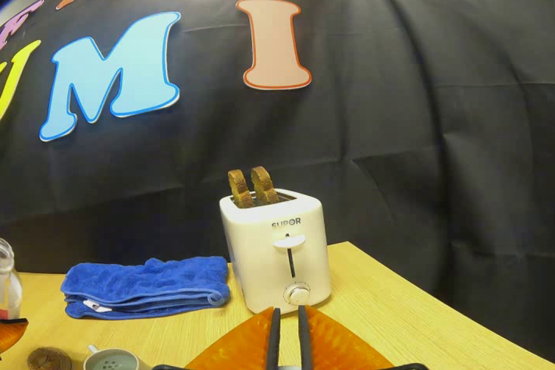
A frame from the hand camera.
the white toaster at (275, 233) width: 11.2 cm
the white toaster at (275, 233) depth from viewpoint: 25.8 cm
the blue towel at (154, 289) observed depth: 30.9 cm
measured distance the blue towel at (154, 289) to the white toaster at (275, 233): 21.6 cm
